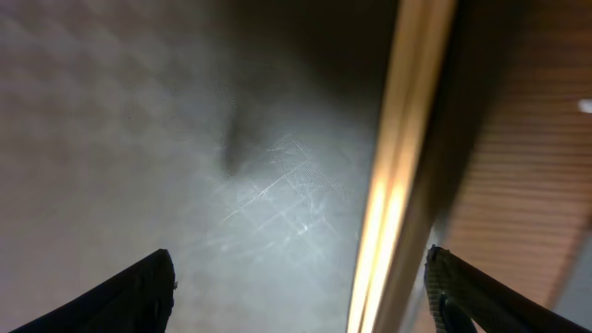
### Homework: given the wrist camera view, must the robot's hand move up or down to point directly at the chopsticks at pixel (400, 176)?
Go up to aim at the chopsticks at pixel (400, 176).

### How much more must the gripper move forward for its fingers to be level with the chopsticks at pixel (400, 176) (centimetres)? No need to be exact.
Estimated 3 centimetres.

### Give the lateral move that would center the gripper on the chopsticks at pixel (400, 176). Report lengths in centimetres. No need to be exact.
About 4 centimetres right.

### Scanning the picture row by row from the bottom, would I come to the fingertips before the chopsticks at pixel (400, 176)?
Yes.

